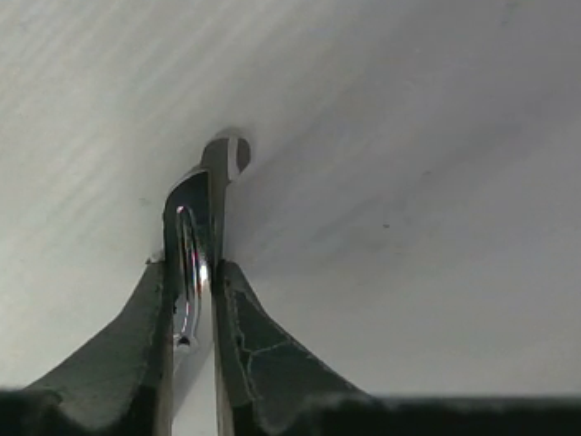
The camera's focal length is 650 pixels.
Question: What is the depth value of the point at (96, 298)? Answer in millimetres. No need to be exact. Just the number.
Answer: 153

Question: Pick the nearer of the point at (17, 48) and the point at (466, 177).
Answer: point at (17, 48)

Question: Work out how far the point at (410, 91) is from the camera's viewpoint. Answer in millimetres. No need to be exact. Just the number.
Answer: 132

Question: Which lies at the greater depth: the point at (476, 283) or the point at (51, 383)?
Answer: point at (476, 283)

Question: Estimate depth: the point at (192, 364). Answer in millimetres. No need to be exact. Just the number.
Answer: 168

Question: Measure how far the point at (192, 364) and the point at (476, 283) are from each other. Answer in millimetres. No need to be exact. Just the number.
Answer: 73

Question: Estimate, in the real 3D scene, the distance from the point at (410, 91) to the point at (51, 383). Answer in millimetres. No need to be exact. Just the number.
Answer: 89

